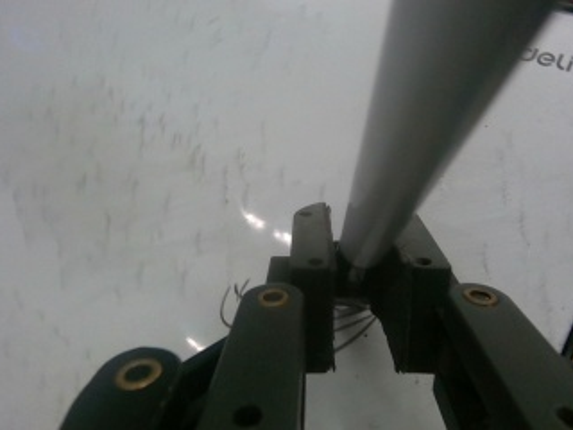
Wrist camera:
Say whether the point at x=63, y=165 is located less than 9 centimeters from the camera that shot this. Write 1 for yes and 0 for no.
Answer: 0
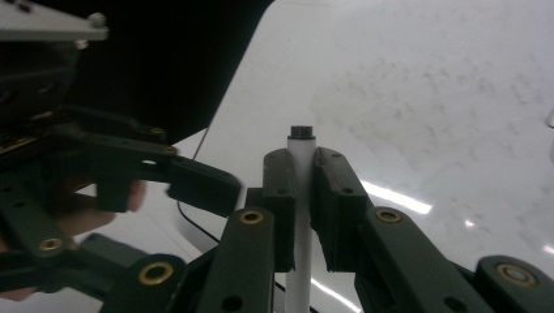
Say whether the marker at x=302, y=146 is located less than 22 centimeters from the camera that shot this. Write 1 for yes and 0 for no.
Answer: 1
